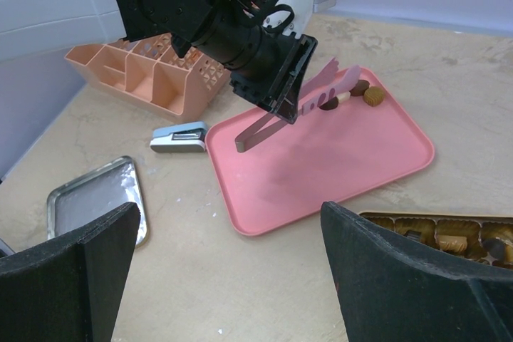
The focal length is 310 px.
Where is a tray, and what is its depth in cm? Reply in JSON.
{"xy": [355, 146], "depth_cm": 47.2}
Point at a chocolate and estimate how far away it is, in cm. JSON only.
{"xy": [361, 87], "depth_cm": 50.1}
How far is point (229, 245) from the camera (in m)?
0.46
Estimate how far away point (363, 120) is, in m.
0.49
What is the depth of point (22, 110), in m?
0.70
